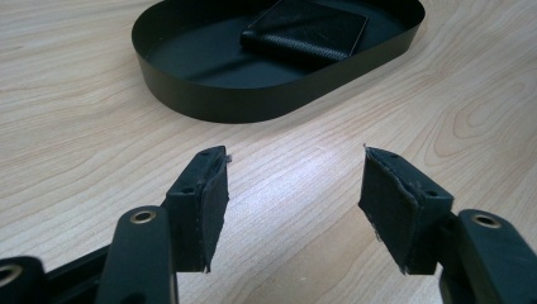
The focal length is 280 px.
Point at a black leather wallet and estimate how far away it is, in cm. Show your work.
Position in the image: (307, 33)
Endpoints: (258, 20), (356, 46)
Span in pixels = √((356 - 258)² + (46 - 20)²) = 101 px
Real span ≈ 9.1 cm
Depth = focal length · real span / span in pixels = 280 · 9.1 / 101 = 25.2 cm
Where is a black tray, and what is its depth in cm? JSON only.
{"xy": [212, 93], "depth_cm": 17.4}
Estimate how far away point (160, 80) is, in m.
0.183
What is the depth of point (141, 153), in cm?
17.1
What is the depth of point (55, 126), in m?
0.181
